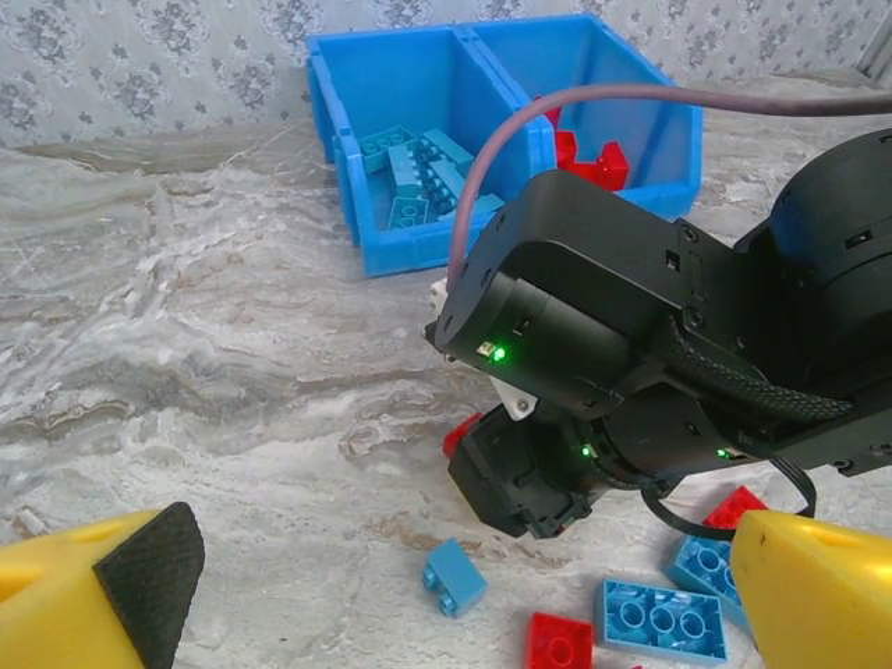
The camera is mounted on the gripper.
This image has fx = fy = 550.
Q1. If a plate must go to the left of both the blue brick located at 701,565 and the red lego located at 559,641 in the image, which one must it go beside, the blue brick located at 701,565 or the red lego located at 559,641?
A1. the red lego

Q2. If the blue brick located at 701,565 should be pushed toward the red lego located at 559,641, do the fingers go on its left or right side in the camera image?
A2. right

